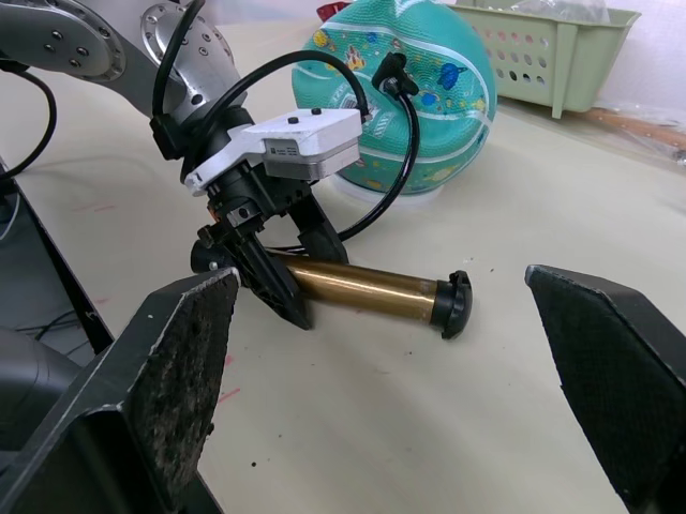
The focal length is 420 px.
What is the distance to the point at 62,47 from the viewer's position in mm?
228

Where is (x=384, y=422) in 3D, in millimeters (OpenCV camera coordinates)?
(23, 93, 226)

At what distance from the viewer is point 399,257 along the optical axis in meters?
0.330

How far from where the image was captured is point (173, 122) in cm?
24.3

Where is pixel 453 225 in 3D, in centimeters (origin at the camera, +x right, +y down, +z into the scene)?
(9.8, -2.2, 37.0)

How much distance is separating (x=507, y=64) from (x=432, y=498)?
543mm

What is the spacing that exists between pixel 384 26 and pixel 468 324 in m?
0.254

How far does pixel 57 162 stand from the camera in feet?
1.321

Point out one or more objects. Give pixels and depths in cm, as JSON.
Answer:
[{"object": "black cap", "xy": [452, 303], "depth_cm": 25.7}, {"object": "hand pump", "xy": [359, 287], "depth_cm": 26.8}]

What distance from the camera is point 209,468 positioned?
202mm

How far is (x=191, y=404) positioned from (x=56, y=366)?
0.458 m

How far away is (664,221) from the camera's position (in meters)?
0.398

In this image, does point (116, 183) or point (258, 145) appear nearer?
point (258, 145)

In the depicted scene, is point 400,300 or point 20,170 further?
point 20,170

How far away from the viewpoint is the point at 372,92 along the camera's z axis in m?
0.328

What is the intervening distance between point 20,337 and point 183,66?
1.187 ft

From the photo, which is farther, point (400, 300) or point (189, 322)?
point (400, 300)

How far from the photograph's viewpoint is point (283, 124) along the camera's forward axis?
0.217 m
